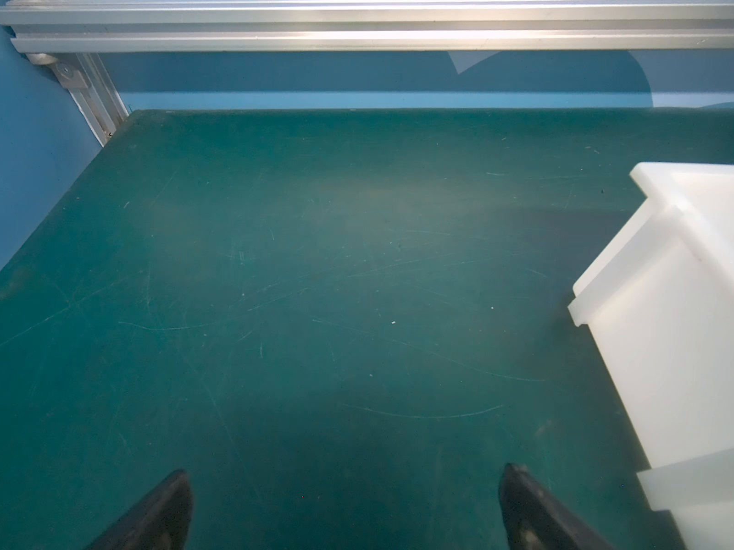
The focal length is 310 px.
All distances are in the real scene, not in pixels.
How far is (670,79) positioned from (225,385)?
0.520 meters

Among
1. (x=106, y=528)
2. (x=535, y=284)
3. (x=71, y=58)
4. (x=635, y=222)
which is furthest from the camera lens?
(x=71, y=58)

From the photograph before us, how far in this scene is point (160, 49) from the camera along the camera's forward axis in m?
0.279

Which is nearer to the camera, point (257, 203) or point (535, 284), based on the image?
point (535, 284)

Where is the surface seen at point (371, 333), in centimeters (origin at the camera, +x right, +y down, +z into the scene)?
(0.2, 3.4, 18.4)

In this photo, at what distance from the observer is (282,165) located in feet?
0.931

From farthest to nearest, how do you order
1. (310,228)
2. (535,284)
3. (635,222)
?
(310,228) → (535,284) → (635,222)

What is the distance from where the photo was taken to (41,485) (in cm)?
12.7

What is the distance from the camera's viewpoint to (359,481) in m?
0.138

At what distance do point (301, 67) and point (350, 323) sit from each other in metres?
0.281

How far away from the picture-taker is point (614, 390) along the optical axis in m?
0.173

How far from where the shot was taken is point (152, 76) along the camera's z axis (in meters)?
0.328

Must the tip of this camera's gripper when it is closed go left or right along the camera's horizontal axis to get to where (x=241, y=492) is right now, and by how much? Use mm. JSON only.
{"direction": "left", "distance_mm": 49}

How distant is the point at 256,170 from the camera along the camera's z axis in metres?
0.277

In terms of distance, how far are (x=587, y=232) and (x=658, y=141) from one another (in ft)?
0.579

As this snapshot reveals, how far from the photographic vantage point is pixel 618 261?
6.60 inches

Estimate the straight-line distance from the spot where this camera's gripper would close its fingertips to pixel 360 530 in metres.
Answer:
0.059

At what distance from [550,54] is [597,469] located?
14.55 inches

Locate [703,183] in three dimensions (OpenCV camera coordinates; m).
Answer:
(0.155, -0.040, 0.158)

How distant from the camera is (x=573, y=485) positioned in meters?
0.144

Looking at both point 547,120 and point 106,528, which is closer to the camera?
point 106,528

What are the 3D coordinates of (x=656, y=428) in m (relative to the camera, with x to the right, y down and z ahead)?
(0.128, 0.064, 0.145)

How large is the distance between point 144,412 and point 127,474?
0.088 ft

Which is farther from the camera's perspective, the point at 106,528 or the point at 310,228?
the point at 310,228

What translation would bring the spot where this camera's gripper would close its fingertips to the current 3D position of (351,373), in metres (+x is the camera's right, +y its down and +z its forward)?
(-0.001, -0.004, 0.078)

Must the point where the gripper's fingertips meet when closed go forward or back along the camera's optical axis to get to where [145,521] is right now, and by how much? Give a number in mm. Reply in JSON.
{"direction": "back", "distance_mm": 26}

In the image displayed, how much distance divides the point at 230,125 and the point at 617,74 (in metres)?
0.419
